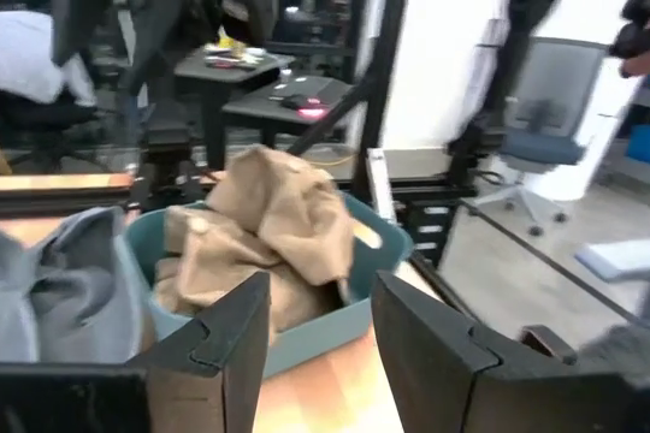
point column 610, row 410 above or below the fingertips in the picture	below
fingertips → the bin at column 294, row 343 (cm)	28.0
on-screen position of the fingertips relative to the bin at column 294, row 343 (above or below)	above
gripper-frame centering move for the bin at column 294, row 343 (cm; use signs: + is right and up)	-0.3, -18.2
